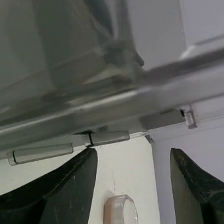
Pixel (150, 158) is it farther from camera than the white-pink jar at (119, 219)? Yes.
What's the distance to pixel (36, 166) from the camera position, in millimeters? 261 mm.
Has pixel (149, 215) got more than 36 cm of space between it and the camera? Yes.
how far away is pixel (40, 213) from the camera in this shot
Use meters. 0.070 m.
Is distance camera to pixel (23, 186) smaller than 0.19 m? Yes.
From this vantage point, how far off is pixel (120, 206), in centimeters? 36.2 cm.
